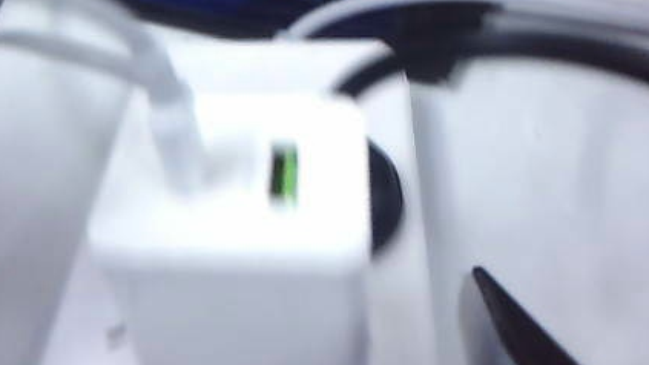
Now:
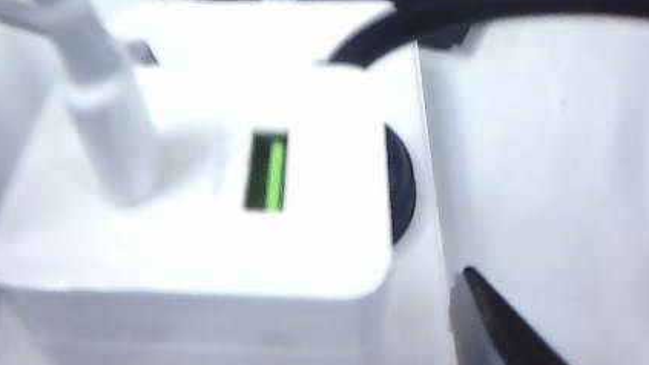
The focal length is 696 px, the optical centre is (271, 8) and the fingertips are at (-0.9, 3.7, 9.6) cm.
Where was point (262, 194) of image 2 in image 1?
[277, 189]
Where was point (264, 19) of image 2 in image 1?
[276, 55]
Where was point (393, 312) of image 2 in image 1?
[384, 306]
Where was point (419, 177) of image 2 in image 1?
[406, 191]
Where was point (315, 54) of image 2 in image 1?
[317, 85]
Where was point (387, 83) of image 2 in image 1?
[378, 111]
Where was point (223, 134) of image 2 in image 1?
[249, 145]
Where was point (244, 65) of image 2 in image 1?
[262, 96]
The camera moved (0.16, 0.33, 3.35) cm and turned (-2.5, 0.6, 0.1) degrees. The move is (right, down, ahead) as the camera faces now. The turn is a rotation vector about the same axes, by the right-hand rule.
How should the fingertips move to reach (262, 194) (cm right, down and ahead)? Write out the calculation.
Same point in image 1: (277, 189)
Lens distortion: small
Without the rotation = (277, 189) rotated by (2.5, -0.6, -0.1) degrees = (270, 157)
Disparity in y = 157 - 194 = -37 px
Pixels from centre = 157 - 8 = 149 px
Depth = (focal length * move down - pixels from centre * move ahead) / disparity = (696 * 0.33 - 149 * 3.35) / (-37) = (229.68 - 499.15) / (-37) = -269.47 / (-37) = 7.3 cm
Right of the camera = (x - centre x) * depth / focal length = (262 - 271) * 7.3 / 696 = -0.1 cm
Down from the camera = (y - centre y) * depth / focal length = (194 - 8) * 7.3 / 696 = 2.0 cm
From the fingertips = (right, down, depth) - fingertips = (-0.1, 2.0, 7.3) - (-0.9, 3.7, 9.6) = (0.8, -1.7, -2.3) cm
If I closed now, would that point be between the fingertips? no
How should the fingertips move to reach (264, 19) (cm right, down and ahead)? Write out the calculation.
Same point in image 1: (276, 55)
Lens distortion: small
Without the rotation = (276, 55) rotated by (2.5, -0.6, -0.1) degrees = (269, 25)
Disparity in y = 25 - 19 = 6 px, too small to triangulate
Estimated depth ≈ 20.0 cm
Right of the camera = (x - centre x) * depth / focal length = (264 - 271) * 20.0 / 696 = -0.2 cm
Down from the camera = (y - centre y) * depth / focal length = (19 - 8) * 20.0 / 696 = 0.3 cm
From the fingertips = (right, down, depth) - fingertips = (-0.2, 0.3, 20.0) - (-0.9, 3.7, 9.6) = (0.7, -3.4, 10.4) cm
If I closed now, would that point be between the fingertips? no
